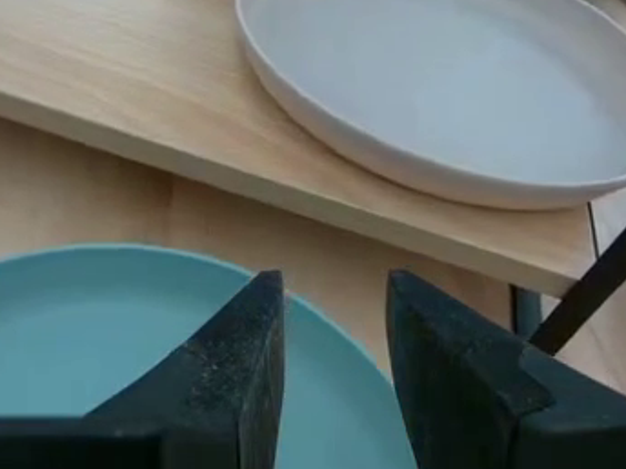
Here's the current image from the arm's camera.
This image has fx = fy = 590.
Operator: how far ahead along the gripper direction is the light blue plate at [24, 339]
Robot: 6.3 cm
Operator: Is the light blue plate at [24, 339] sitting left or right of the fingertips?
Robot: Left
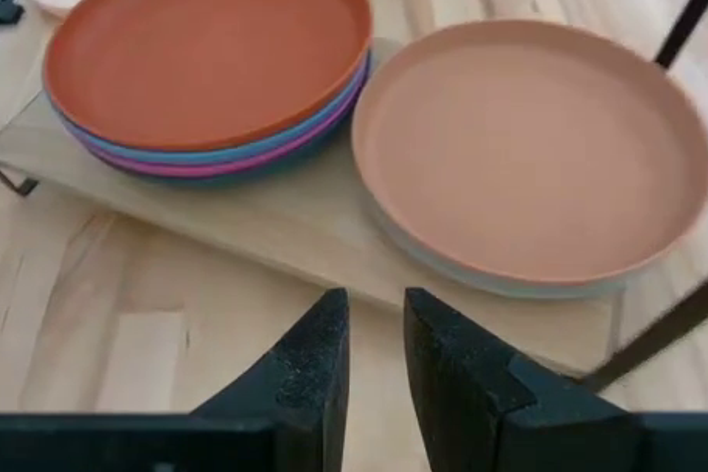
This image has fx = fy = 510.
Operator: how far ahead along the gripper direction is the tan plate at [534, 154]
Robot: 20.5 cm
Operator: Is the tan plate at [534, 154] sitting left or right of the fingertips?
Robot: Right
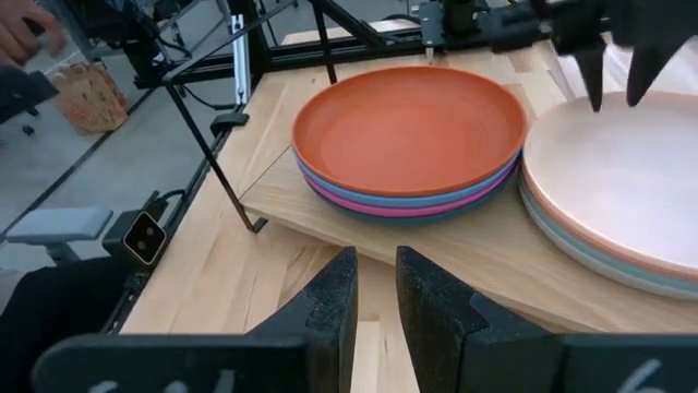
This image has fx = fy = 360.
Operator: how far ahead along the gripper direction is the tan plate at [612, 158]
Robot: 17.8 cm
Operator: Is the light blue plate at [444, 198] sitting left or right of the fingertips?
Robot: Right
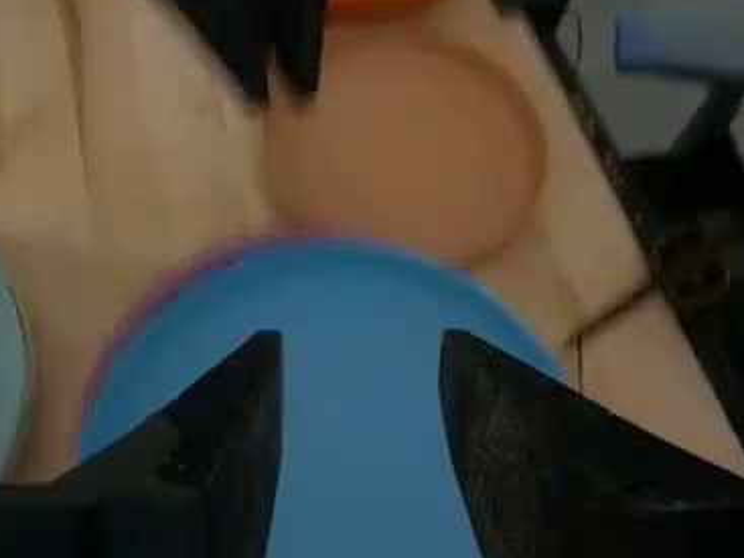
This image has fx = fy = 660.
Operator: how far ahead along the gripper direction is the light blue plate at [374, 548]
Robot: 10.8 cm
Operator: Is the light blue plate at [374, 548] sitting left or right of the fingertips?
Robot: Right
